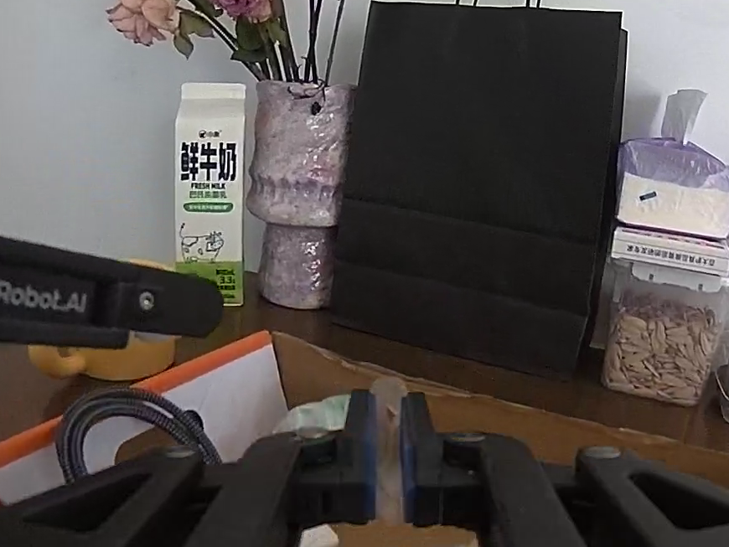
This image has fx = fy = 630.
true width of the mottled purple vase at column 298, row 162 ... 10 centimeters
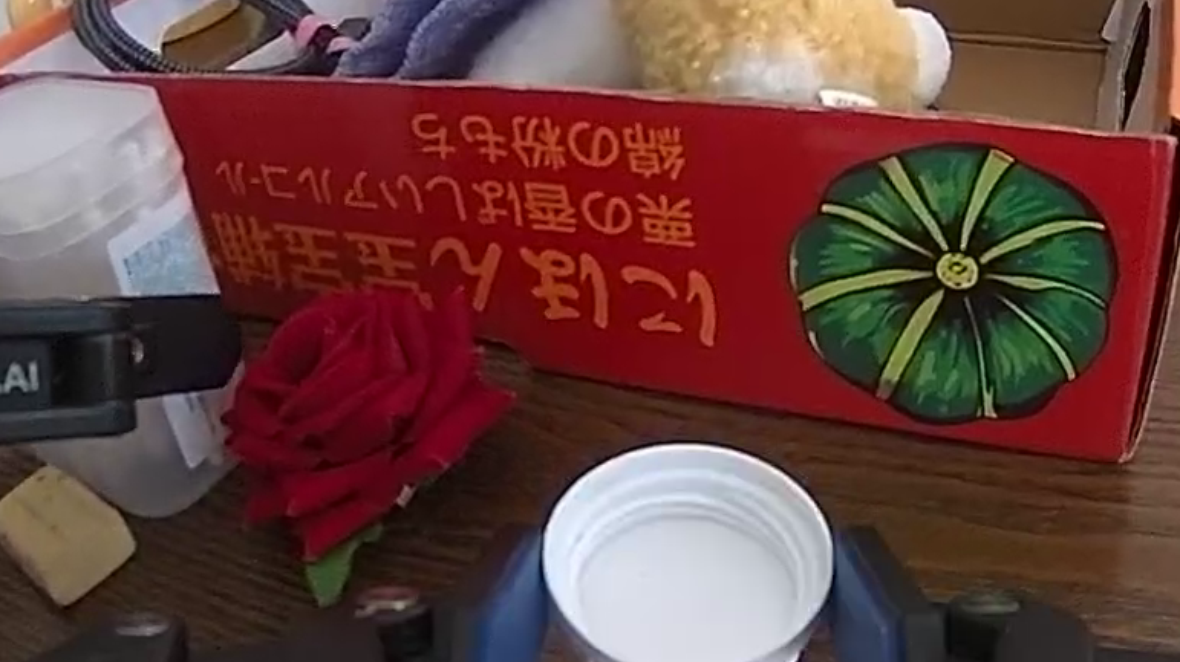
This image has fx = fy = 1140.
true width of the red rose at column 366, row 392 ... 5 centimeters
